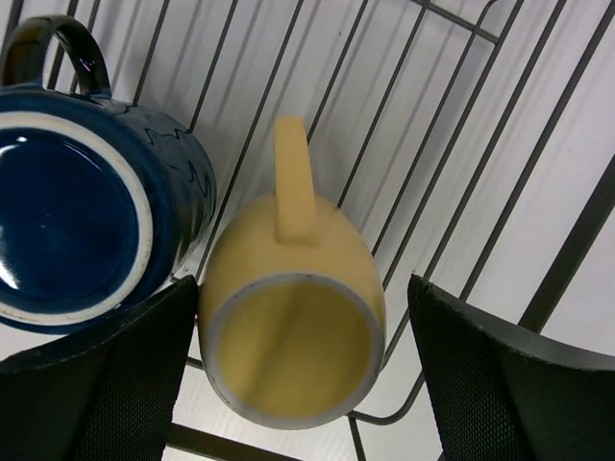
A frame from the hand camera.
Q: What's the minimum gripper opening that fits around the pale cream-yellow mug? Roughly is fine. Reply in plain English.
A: Probably around 6 centimetres.
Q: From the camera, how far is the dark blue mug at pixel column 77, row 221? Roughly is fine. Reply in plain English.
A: It's 12 centimetres away.
